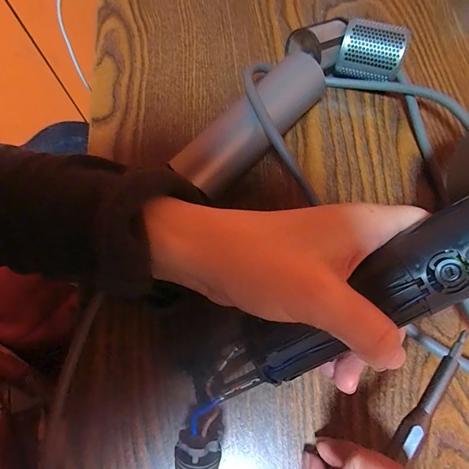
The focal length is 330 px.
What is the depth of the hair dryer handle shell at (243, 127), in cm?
22.4
